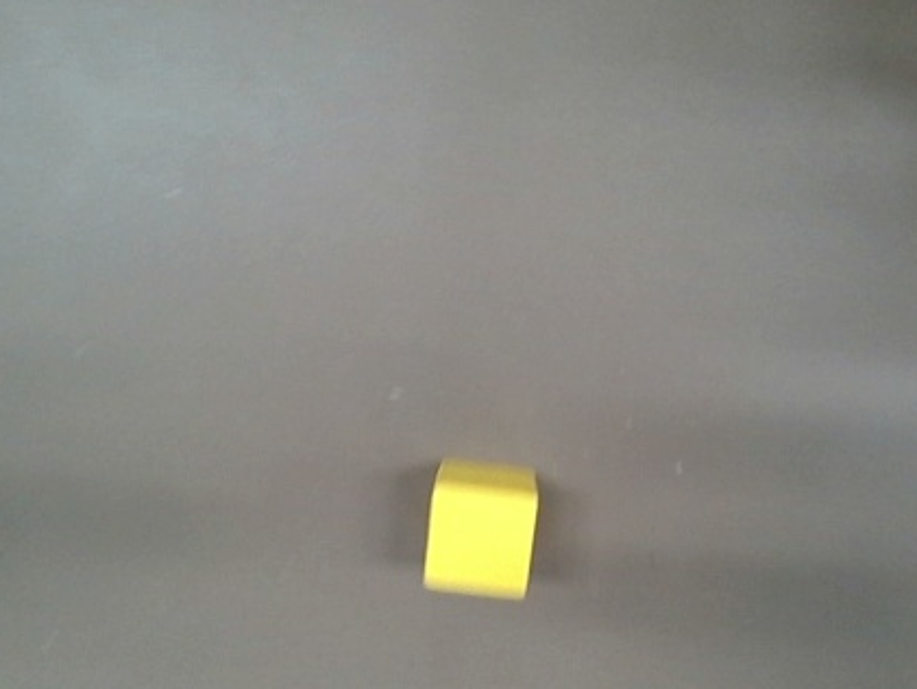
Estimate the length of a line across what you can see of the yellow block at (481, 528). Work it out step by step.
Actual span ≈ 4.8 cm
Edge pixels: (431, 523), (532, 534)
Span in the image = √((532 - 431)² + (534 - 523)²) = 102 px
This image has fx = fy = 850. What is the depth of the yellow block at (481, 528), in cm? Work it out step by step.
Distance = focal length · actual span / span in the image = 850 · 4.8 / 102 = 40.0 cm
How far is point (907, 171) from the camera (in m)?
0.398
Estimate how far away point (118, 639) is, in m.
0.473
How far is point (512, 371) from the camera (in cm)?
43.0
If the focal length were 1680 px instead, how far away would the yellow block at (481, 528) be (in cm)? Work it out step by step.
Distance = focal length · actual span / span in the image = 1680 · 4.8 / 102 = 79.1 cm
